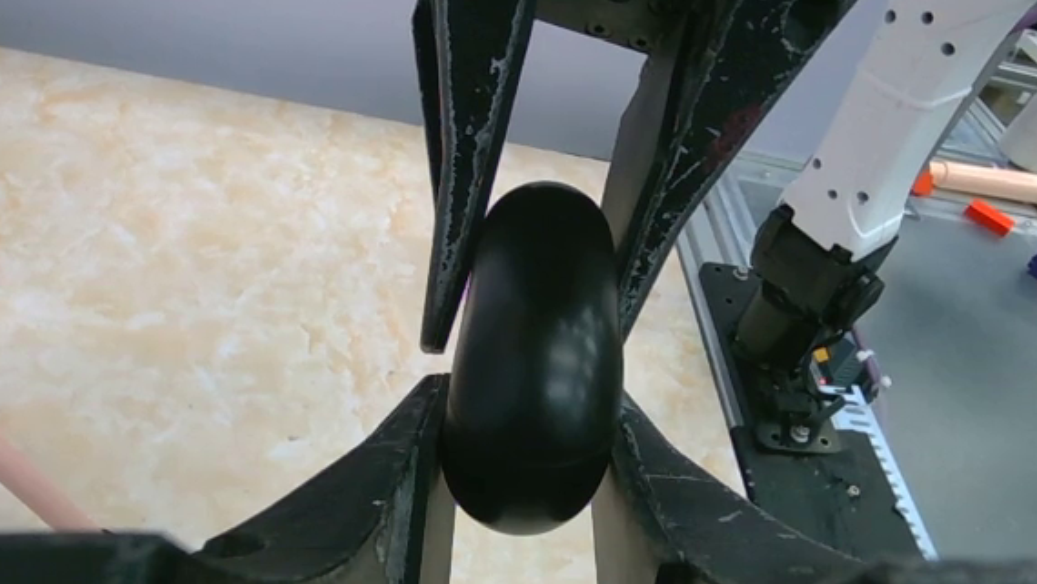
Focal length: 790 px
[request] Give the depth of the glossy black oval charging case relative to the camera.
A: 22 cm
B: 11 cm
C: 15 cm
D: 8 cm
[reply] B
[request] Does the glossy black oval charging case fit in 5.6 cm of space side to side?
A: Yes
B: No
[reply] A
